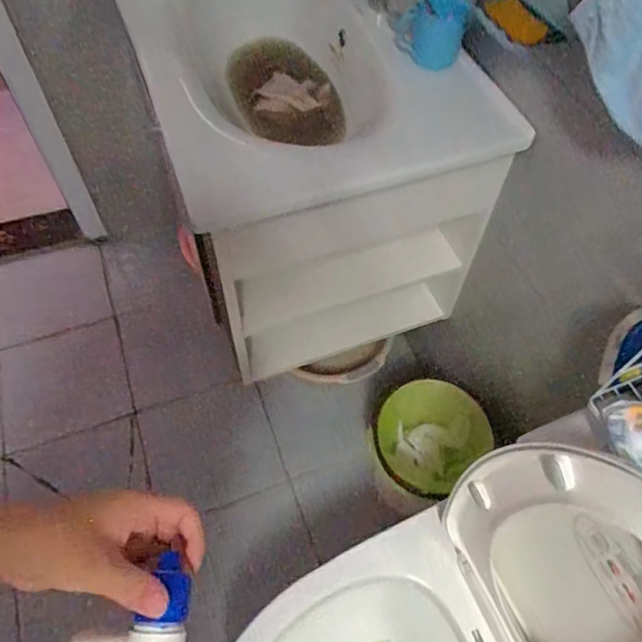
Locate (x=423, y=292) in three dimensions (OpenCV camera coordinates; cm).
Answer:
(21.4, -5.9, 112.0)

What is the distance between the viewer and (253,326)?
39.55 inches

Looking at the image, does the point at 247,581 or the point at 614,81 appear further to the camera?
the point at 247,581

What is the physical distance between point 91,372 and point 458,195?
1.198 meters

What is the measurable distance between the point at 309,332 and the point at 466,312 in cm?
35.3

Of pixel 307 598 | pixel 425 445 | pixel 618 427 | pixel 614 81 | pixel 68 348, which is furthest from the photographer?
pixel 68 348

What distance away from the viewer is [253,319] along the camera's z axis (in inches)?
38.90

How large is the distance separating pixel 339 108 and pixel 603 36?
0.673m

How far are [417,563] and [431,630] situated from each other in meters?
0.262

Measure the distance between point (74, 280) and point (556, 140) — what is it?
4.374 ft

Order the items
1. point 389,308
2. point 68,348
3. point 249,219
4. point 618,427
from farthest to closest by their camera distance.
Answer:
point 68,348
point 389,308
point 249,219
point 618,427

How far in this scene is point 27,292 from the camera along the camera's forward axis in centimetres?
161.2

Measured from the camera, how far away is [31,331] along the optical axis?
1571 millimetres

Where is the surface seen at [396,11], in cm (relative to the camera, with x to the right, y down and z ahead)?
(14.0, -56.7, 98.3)

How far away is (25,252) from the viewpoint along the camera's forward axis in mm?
1668

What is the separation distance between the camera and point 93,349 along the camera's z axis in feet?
5.318

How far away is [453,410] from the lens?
48.64 inches

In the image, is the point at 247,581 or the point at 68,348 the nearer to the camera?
the point at 247,581

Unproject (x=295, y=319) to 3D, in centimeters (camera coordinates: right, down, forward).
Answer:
(-4.6, -0.3, 104.3)

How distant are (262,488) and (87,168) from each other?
0.870m

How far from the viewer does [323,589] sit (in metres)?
0.849

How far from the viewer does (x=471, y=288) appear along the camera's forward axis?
1142 mm

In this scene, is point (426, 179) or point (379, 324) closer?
point (426, 179)
